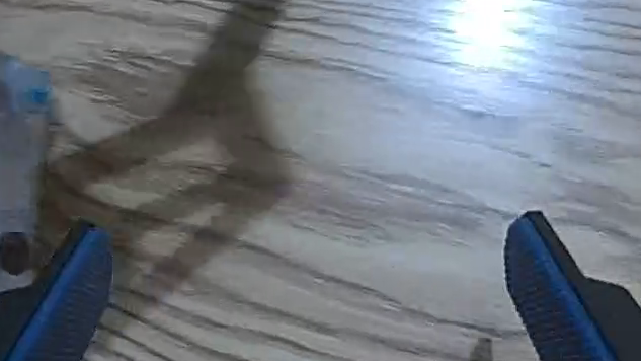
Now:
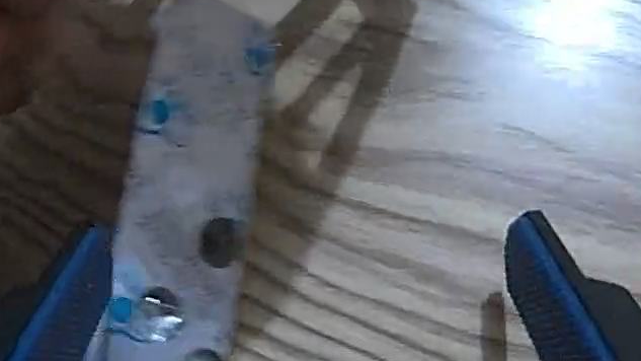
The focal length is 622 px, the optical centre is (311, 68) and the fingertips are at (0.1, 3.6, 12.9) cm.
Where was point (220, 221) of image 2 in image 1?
[13, 235]
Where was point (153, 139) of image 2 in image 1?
out of view
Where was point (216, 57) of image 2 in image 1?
[2, 99]
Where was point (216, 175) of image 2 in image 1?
[6, 196]
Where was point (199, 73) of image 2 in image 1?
out of view
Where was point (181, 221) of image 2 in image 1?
out of view
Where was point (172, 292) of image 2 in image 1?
out of view
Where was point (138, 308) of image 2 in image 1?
out of view
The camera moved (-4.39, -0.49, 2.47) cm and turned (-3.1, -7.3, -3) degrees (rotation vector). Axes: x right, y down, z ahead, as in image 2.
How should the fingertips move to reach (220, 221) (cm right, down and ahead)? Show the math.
Match in image 1: (13, 235)
Lens distortion: too large to triangulate
Depth by eye ≈ 14.1 cm
Right of the camera = (x − centre x) × depth / focal length = (220 − 311) × 14.1 / 622 = -2.1 cm
Down from the camera = (y − centre y) × depth / focal length = (221 − 68) × 14.1 / 622 = 3.5 cm
Offset = (right, down, depth) − fingertips = (-2.1, 3.5, 14.1) − (0.1, 3.6, 12.9) = (-2.2, -0.1, 1.2) cm
Would closing now pinch that exact spot? maybe
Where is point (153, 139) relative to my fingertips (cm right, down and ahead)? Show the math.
Match in image 1: out of view, so can't triangulate
Depth by eye ≈ 14.0 cm
Right of the camera = (x − centre x) × depth / focal length = (153 − 311) × 14.0 / 622 = -3.6 cm
Down from the camera = (y − centre y) × depth / focal length = (139 − 68) × 14.0 / 622 = 1.6 cm
Offset = (right, down, depth) − fingertips = (-3.6, 1.6, 14.0) − (0.1, 3.6, 12.9) = (-3.7, -2.0, 1.1) cm
Would closing now pinch that exact spot? no
